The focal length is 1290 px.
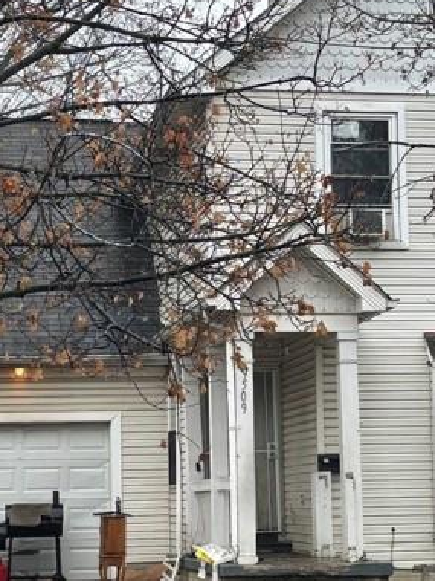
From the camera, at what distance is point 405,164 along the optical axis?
16.1m

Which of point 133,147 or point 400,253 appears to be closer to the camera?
point 133,147

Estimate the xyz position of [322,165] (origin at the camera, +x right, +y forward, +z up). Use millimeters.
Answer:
(1289, 15888, 1517)

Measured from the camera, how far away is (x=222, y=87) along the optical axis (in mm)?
9296

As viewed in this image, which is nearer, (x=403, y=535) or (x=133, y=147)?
(x=133, y=147)

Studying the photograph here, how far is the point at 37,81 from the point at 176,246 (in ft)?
4.89

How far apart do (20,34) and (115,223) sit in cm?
919

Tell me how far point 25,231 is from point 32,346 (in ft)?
28.9

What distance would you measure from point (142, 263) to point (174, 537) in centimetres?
371

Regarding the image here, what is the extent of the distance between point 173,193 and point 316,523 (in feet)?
25.3

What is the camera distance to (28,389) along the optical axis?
57.4 ft

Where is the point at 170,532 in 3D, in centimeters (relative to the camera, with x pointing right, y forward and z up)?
(-65, 1757, -331)

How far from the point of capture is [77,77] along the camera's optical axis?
901 centimetres

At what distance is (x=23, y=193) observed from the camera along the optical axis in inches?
292

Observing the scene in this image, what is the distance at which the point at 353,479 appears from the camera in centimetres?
1472

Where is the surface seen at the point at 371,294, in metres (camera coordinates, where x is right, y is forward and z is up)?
(1.74, 14.59, -0.04)

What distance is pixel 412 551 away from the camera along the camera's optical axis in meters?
15.7

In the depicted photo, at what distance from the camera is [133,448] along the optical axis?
17707 mm

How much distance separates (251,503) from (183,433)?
2.38 metres

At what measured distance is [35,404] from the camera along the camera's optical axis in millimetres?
17511
